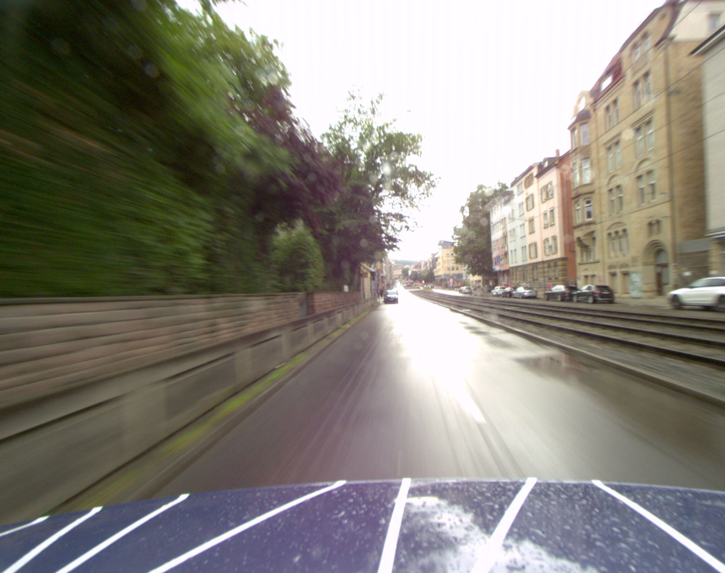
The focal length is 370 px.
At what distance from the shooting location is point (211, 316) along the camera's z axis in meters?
9.03

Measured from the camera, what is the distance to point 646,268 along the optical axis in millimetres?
25189

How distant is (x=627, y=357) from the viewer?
297 inches

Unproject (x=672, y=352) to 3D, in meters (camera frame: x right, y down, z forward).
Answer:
(7.21, 1.53, 7.71)

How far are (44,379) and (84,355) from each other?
24.9 inches

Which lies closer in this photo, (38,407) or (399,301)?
(38,407)

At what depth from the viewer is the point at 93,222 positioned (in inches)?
244

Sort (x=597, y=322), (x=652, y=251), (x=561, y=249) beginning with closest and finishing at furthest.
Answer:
1. (x=597, y=322)
2. (x=652, y=251)
3. (x=561, y=249)

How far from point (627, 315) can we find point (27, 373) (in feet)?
62.3

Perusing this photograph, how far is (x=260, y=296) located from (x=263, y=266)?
1305mm

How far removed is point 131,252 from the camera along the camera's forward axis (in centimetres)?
712

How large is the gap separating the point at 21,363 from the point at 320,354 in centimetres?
560

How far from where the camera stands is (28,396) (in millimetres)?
4876

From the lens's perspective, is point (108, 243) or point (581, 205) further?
point (581, 205)

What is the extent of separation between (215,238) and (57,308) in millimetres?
4498

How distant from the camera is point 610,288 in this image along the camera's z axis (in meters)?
25.6

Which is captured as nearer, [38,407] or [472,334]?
[38,407]

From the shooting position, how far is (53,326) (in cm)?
524

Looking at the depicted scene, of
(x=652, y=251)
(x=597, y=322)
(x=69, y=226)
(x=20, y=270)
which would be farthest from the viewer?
(x=652, y=251)

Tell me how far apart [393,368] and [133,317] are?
187 inches

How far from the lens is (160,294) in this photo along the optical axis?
27.1ft

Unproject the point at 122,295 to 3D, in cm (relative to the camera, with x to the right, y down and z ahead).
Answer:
(-414, 16, 712)

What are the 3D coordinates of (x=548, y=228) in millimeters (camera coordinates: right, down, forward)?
(22784, -7058, 42680)
